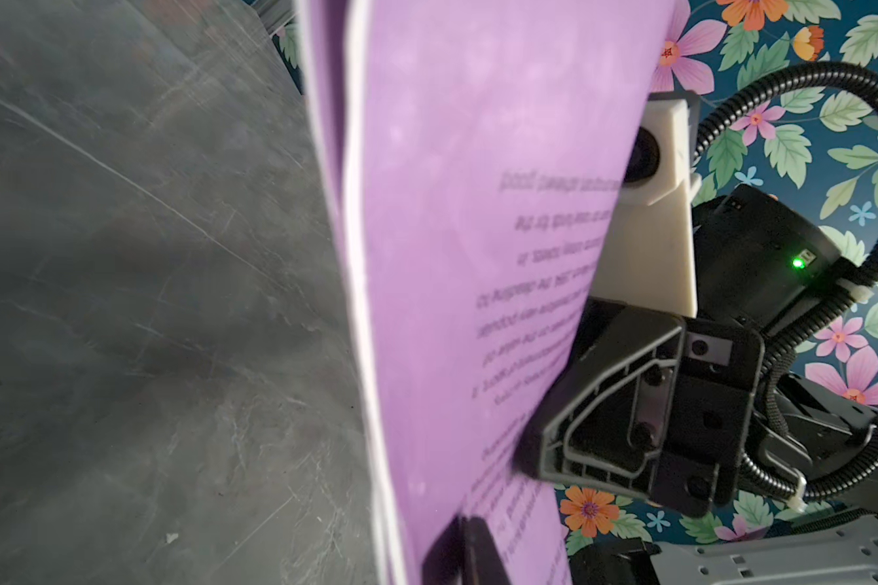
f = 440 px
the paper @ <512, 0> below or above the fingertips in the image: Above.
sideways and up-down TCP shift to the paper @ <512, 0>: Right: 0.008 m, then up: 0.094 m.
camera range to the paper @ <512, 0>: 0.055 m.
